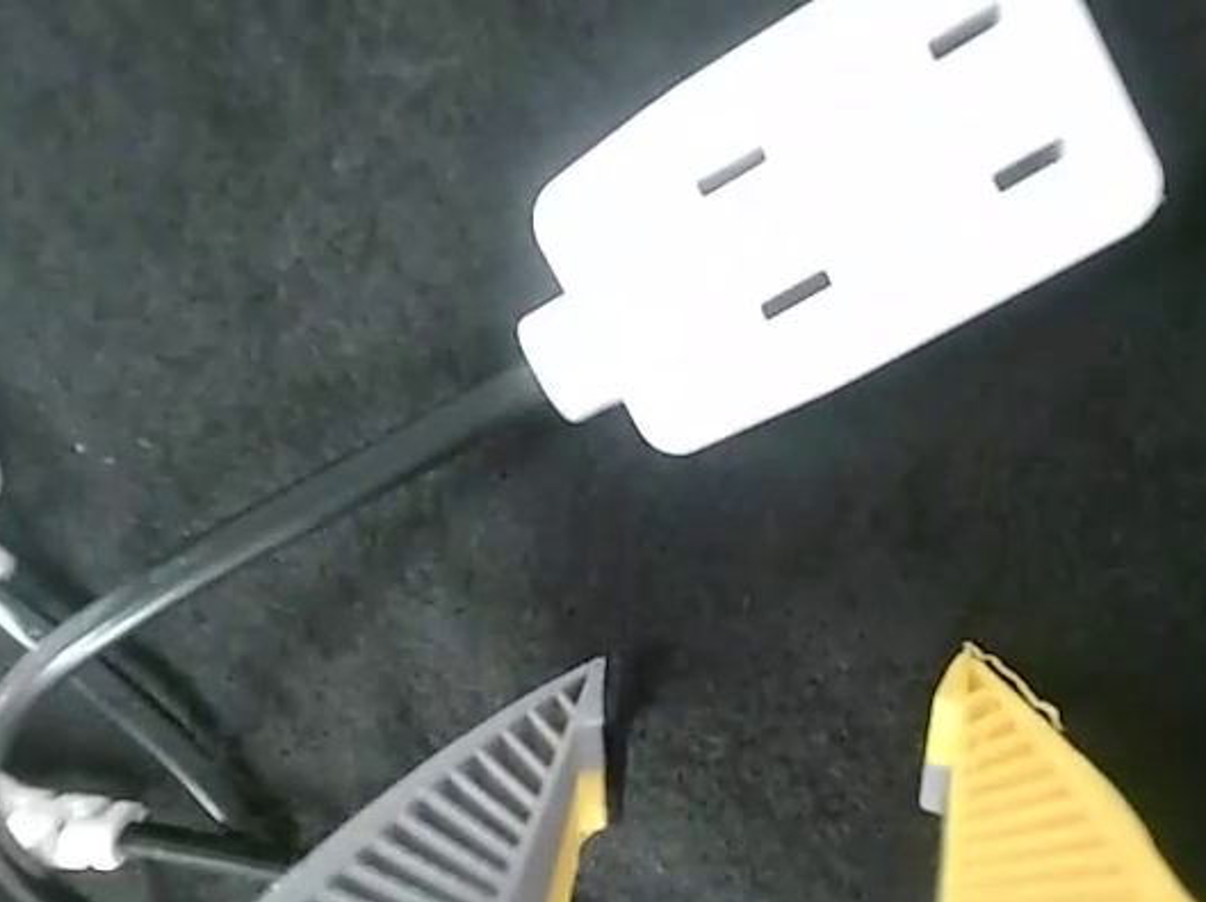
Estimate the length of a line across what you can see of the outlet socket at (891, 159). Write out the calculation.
Physical span ≈ 5.7 cm
Edge pixels: (525, 353), (1104, 48)
Apparent span = √((1104 − 525)² + (353 − 48)²) = 654 px
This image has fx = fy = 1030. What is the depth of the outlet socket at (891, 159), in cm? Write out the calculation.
Depth = focal length × physical span ÷ apparent span = 1030 × 5.7 ÷ 654 = 9.0 cm
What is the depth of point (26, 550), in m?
0.14
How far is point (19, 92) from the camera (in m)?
0.12
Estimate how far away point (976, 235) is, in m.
0.09
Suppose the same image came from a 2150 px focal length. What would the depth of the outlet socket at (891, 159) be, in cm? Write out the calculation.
Depth = focal length × physical span ÷ apparent span = 2150 × 5.7 ÷ 654 = 18.7 cm
